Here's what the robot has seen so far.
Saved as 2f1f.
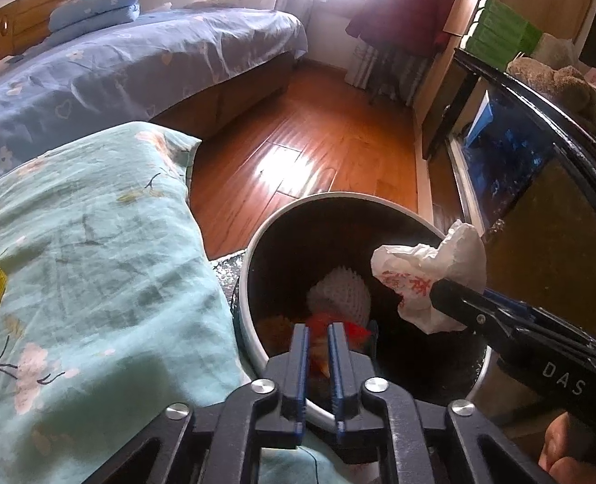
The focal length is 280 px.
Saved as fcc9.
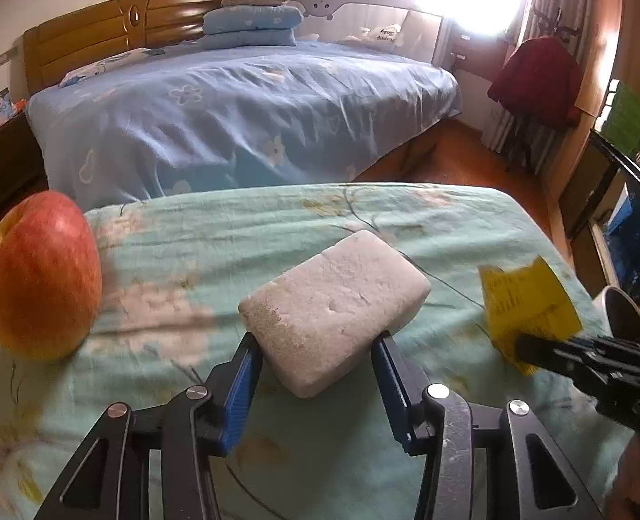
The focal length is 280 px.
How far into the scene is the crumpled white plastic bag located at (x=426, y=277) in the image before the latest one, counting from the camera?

0.15 m

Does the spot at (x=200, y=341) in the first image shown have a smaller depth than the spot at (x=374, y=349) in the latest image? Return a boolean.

false

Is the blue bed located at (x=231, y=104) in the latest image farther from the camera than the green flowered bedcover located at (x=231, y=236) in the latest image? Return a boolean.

true

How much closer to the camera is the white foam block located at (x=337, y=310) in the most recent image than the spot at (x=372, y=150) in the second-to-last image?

1.18 m

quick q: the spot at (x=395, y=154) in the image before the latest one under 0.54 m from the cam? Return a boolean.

false

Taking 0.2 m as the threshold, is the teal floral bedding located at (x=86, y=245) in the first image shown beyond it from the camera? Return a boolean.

false

